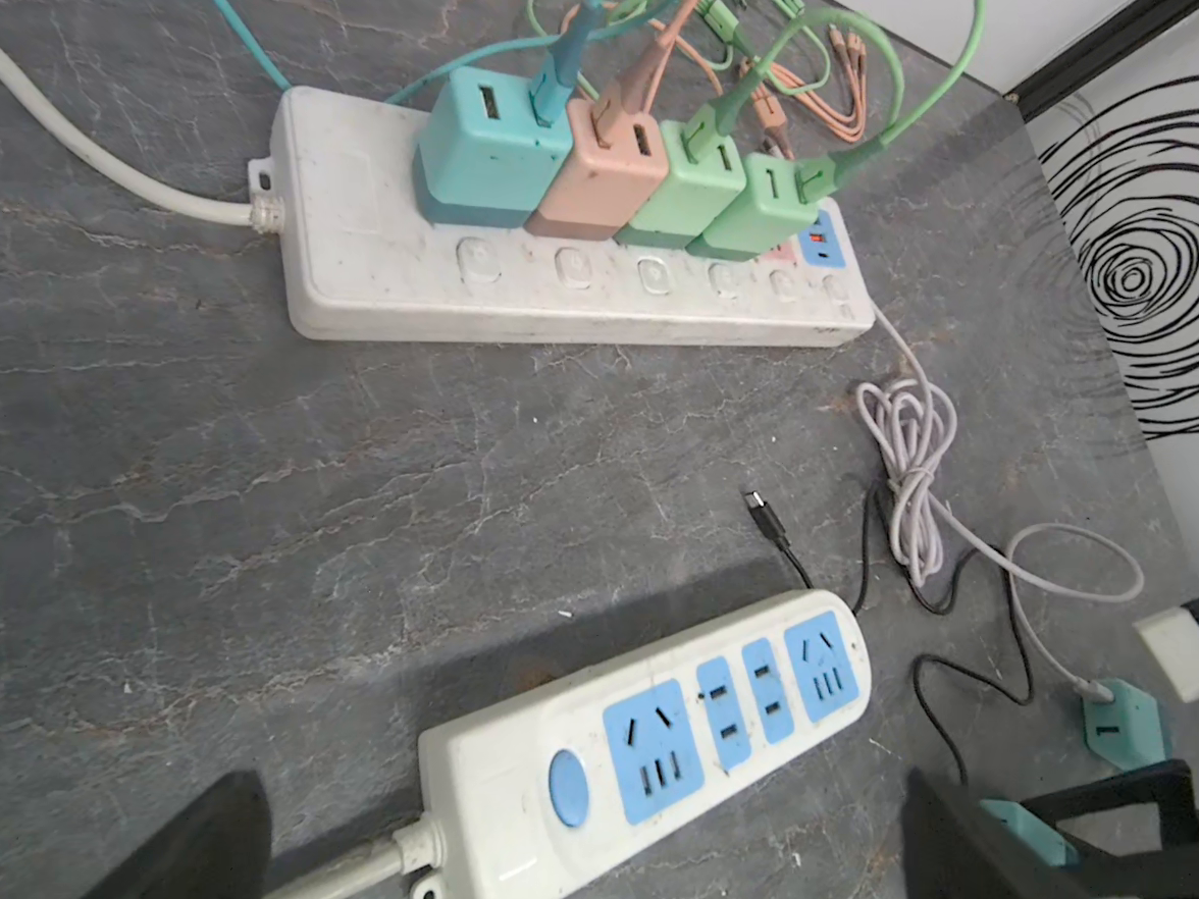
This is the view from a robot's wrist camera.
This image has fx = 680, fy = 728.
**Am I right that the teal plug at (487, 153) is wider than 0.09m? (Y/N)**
N

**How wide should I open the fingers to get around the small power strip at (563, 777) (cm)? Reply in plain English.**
The real width of the small power strip at (563, 777) is roughly 5.7cm.

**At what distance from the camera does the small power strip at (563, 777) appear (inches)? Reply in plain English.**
Relative to the camera, the small power strip at (563, 777) sits at a depth of 8.1in.

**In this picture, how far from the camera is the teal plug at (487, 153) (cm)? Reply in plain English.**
From where the picture was taken, the teal plug at (487, 153) is about 21.5cm away.

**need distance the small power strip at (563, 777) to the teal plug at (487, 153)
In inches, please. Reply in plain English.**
The vector from the small power strip at (563, 777) to the teal plug at (487, 153) has a length of 7.1in.

